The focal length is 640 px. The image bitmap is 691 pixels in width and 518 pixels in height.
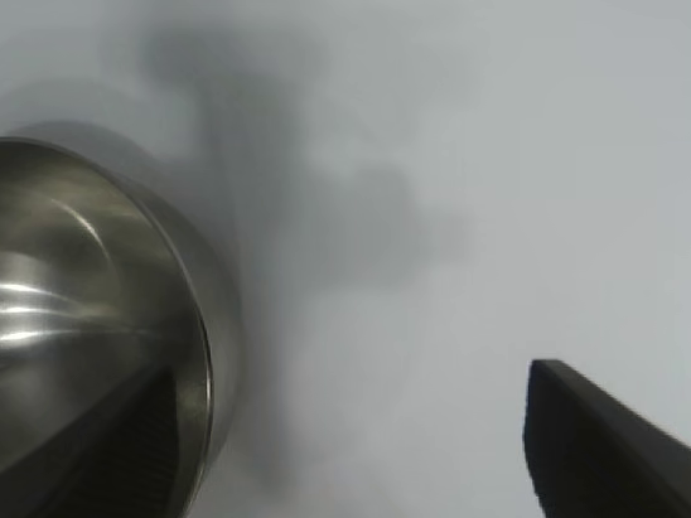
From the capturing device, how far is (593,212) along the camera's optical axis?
288mm

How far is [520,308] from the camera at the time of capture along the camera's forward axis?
0.974 feet

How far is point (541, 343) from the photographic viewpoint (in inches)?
11.61

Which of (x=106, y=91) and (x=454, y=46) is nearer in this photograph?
(x=454, y=46)

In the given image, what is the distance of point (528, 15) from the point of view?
0.293 meters

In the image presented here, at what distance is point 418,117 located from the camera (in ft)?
1.006

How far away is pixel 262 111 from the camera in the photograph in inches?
12.84

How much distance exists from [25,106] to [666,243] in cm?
33.6

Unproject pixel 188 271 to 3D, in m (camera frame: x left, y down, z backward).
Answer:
(0.060, 0.005, -0.247)

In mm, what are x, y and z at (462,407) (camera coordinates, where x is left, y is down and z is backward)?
(-54, 69, -305)

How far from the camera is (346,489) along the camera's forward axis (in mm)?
320

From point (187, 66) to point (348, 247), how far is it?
0.422ft

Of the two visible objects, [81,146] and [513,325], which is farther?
[81,146]

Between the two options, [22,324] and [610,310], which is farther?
[22,324]

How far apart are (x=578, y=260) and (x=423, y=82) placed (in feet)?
0.356

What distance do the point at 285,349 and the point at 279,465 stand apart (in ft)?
0.192

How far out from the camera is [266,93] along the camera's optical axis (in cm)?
32.5

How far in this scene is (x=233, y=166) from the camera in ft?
1.085

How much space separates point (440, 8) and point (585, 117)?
0.084 meters

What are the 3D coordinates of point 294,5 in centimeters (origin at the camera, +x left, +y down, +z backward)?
(2.5, -12.7, -32.1)

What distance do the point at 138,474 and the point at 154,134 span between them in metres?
0.269
